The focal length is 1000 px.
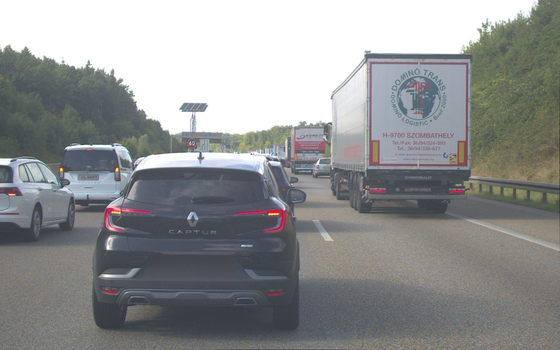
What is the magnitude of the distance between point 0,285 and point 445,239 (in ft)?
30.4

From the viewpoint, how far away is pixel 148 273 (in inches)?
315

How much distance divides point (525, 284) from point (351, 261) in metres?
3.22

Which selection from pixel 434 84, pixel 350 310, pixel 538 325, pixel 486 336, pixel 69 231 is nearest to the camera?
pixel 486 336

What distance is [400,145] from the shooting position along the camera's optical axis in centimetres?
2391

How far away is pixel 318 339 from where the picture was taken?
27.4ft

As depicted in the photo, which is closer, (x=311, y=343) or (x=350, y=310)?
(x=311, y=343)

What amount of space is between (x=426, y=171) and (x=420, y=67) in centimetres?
247

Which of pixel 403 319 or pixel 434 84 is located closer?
pixel 403 319

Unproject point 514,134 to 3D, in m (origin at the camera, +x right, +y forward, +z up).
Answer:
(14.08, 59.41, 2.18)

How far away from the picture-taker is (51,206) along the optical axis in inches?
704

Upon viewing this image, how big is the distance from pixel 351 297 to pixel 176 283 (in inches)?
132

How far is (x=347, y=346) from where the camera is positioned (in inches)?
324

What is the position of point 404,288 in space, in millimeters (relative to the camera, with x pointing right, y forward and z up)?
(1486, 11791, -1366)

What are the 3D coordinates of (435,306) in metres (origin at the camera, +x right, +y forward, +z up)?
(1.63, 10.39, -1.39)

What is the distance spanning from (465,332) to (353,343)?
1141mm

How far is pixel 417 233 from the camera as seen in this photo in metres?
20.1

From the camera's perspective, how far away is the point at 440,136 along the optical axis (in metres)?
23.9

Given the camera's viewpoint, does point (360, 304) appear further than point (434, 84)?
No

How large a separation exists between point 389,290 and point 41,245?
25.0ft

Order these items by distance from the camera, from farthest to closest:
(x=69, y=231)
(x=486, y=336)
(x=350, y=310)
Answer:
(x=69, y=231)
(x=350, y=310)
(x=486, y=336)

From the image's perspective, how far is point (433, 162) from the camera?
78.5 feet

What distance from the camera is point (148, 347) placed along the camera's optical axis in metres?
8.03
